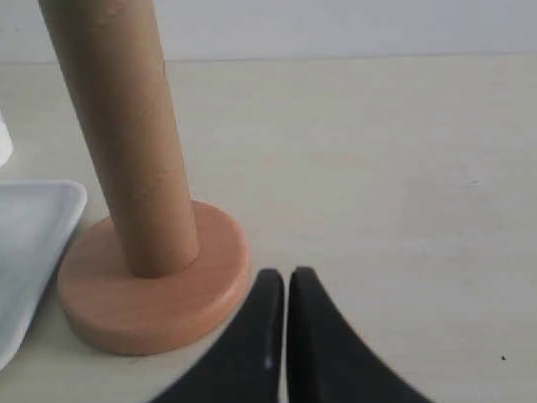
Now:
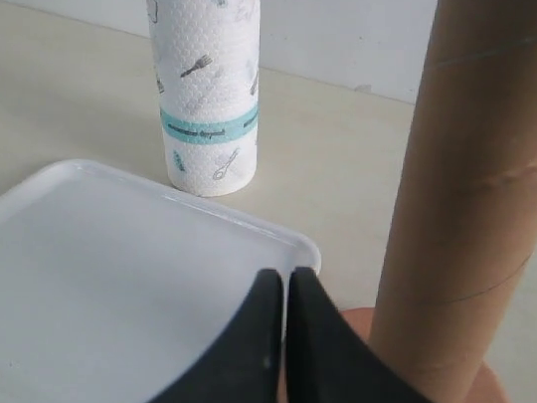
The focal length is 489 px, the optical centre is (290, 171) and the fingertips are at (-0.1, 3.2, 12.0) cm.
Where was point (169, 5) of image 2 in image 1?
out of view
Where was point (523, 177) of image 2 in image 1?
[109, 22]
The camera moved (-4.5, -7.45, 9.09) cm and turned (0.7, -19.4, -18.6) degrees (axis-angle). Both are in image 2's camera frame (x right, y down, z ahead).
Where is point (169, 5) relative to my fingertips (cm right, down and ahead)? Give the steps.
In image 1: out of view, so can't triangulate
Estimated depth ≈ 32.1 cm
Right of the camera = (x − centre x) × depth / focal length = (169 − 290) × 32.1 / 489 = -7.9 cm
Down from the camera = (y − centre y) × depth / focal length = (5 − 171) × 32.1 / 489 = -10.9 cm
From the fingertips = (right, down, depth) − fingertips = (-7.9, -10.9, 32.1) − (-0.1, 3.2, 12.0) = (-7.8, -14.1, 20.1) cm
Would closing now pinch that exact spot? no
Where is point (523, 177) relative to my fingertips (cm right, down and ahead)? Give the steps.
In image 1: (109, 22)
Lens distortion: small
Corrected for the turn = (109, 22) rotated by (-0.7, 19.4, 18.6) degrees = (332, 14)
Parallax in x = 332 − 523 = -191 px
Pixels from centre = 332 − 290 = 42 px
Depth = (focal length × move right − pixels from centre × move ahead) / parallax = (489 × (-4.5) − 42 × 9.09) / (-191) = (-2200.5 − 381.78) / (-191) = -2582.28 / (-191) = 13.5 cm
Right of the camera = (x − centre x) × depth / focal length = (523 − 290) × 13.5 / 489 = 6.4 cm
Down from the camera = (y − centre y) × depth / focal length = (177 − 171) × 13.5 / 489 = 0.2 cm
From the fingertips = (right, down, depth) − fingertips = (6.4, 0.2, 13.5) − (-0.1, 3.2, 12.0) = (6.5, -3.0, 1.5) cm
Would closing now pinch that exact spot? no
